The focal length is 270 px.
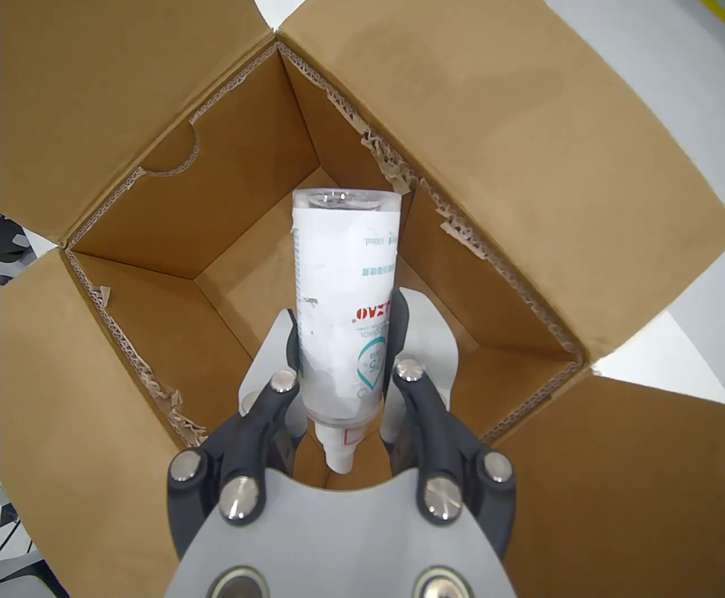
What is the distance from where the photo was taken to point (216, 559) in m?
0.050

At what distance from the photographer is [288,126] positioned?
0.237 m

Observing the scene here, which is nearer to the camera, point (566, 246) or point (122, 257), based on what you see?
point (566, 246)

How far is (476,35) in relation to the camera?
0.505 feet

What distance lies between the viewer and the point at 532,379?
7.81 inches

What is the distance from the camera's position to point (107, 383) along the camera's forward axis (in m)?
0.172

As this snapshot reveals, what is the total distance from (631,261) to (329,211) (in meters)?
0.172

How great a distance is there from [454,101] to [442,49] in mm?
38

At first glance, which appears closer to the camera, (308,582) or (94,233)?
(308,582)

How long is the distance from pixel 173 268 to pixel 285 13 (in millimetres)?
411

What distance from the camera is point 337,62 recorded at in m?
0.167

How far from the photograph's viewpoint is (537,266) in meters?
0.153

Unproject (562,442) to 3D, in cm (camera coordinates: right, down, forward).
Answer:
(12.8, 8.5, 16.5)

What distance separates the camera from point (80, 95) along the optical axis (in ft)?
0.431

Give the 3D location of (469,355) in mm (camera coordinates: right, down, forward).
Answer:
(127, 59, 308)

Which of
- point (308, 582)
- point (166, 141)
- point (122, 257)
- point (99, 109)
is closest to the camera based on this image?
point (308, 582)

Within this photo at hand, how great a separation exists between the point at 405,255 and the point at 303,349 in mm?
220

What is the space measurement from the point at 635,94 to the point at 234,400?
369 millimetres

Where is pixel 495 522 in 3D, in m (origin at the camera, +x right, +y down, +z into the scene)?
(0.031, 0.049, 0.060)

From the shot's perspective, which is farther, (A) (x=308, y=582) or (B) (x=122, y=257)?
(B) (x=122, y=257)

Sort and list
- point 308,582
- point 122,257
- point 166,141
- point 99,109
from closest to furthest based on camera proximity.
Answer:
point 308,582
point 99,109
point 166,141
point 122,257

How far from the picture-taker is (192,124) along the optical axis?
0.179m

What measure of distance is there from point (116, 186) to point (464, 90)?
238mm
